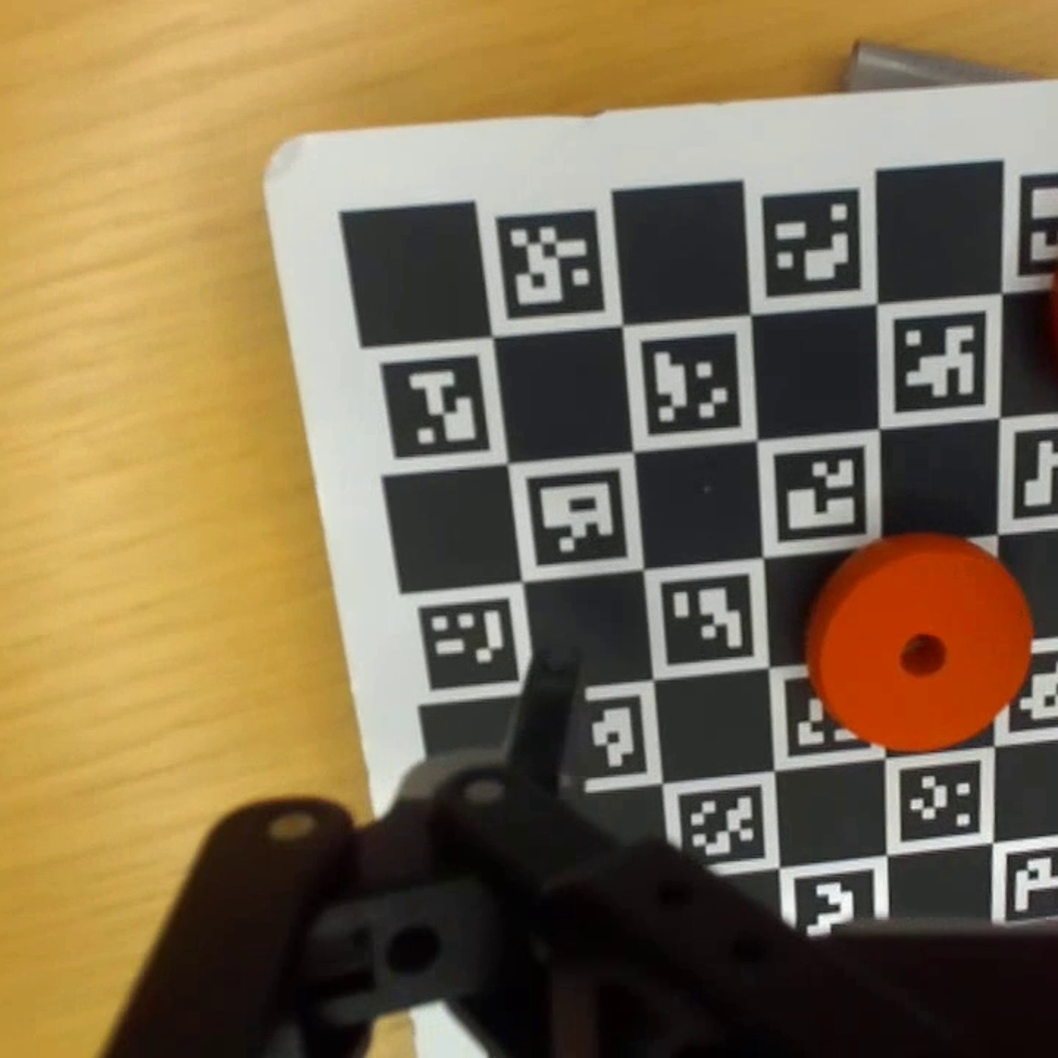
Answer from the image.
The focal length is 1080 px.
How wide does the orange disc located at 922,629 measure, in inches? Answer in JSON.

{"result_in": 1.4}

